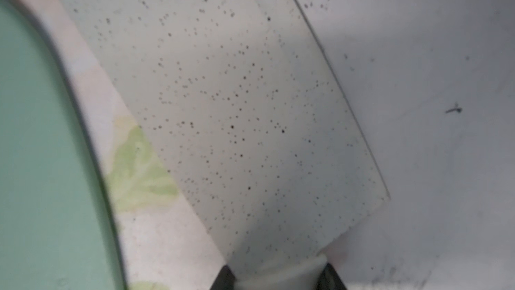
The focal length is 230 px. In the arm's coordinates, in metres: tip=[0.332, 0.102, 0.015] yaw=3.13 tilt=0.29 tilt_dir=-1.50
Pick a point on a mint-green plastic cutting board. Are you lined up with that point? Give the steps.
Mint-green plastic cutting board: pixel (29, 277)
Spot straight below the gripper: (280, 271)
Offset right in the image ≈ -0.106 m
Offset up in the image ≈ -0.005 m
Image right, in the arm's axes = (cos(yaw), sin(yaw)) = (cos(3.13), sin(3.13)) = (-1.000, 0.012)
Image up, in the arm's axes = (-sin(yaw), cos(yaw)) = (-0.012, -1.000)
Move = offset right × image right + offset up × image up = -0.106 × (-1.000, 0.012) + (-0.005) × (-0.012, -1.000) = (0.106, 0.004) m
Goal = tip + move = (0.332, 0.102) + (0.106, 0.004) = (0.438, 0.106) m
Length of the move = √(0.106² + 0.004²) = 0.106 m
Lined up (within 0.02 m)? 0.106 ≥ 0.02, so no
